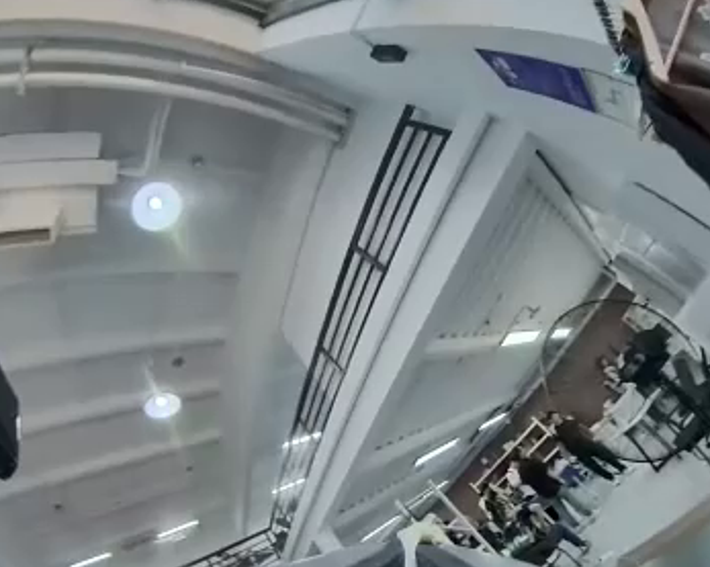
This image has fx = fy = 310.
The range from the camera to the spot at (604, 535) is 195 centimeters.
Along the camera's viewing axis, the spot at (346, 177) is 379 centimeters out.
From the viewpoint of this photo, the spot at (309, 527) is 386 centimeters away.
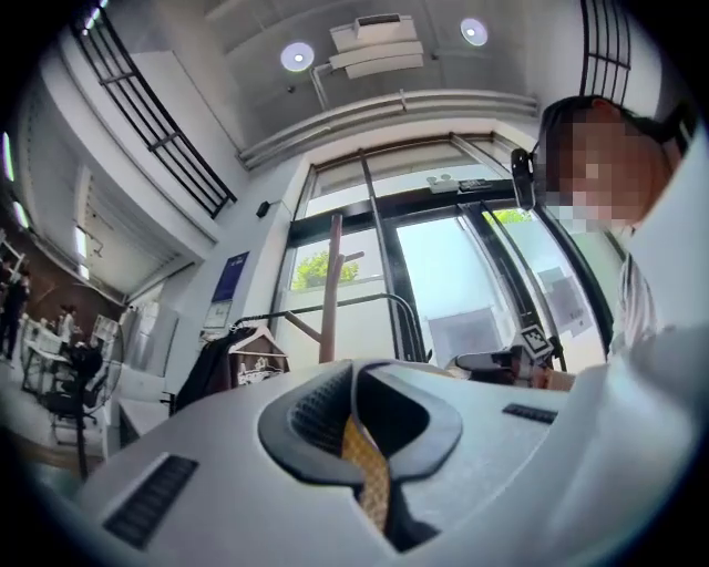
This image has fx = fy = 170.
The range from the camera to the spot at (270, 360) is 81 centimeters.
Along the camera's viewing axis, the spot at (265, 215) is 158 centimeters out.
From the viewpoint of this photo, the spot at (270, 210) is 159 centimeters away.
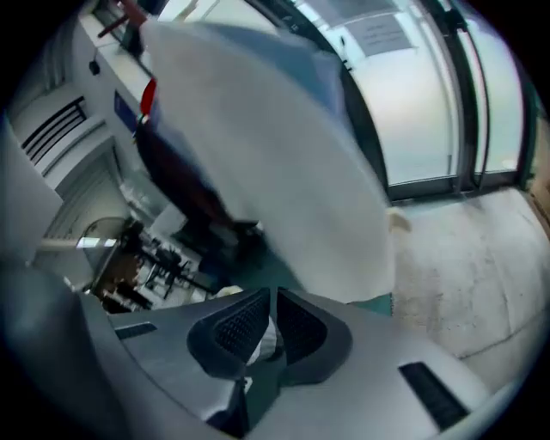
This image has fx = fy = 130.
The range from the camera to the spot at (165, 290) is 284 centimeters.
Along the camera's viewing axis, the spot at (161, 234) is 131 centimeters out.
From the viewpoint of this photo, the spot at (253, 260) is 133 centimeters away.
